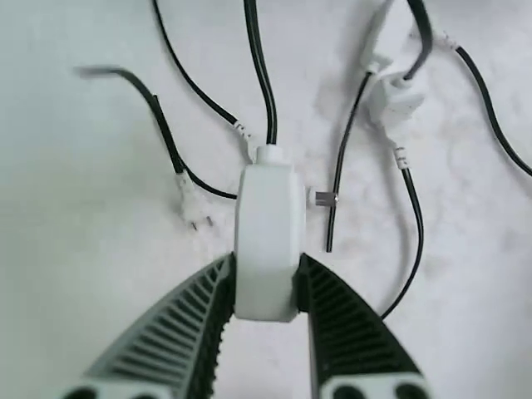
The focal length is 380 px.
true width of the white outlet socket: 2 cm
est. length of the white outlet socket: 6 cm
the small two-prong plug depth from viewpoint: 28 cm
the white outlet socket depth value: 12 cm
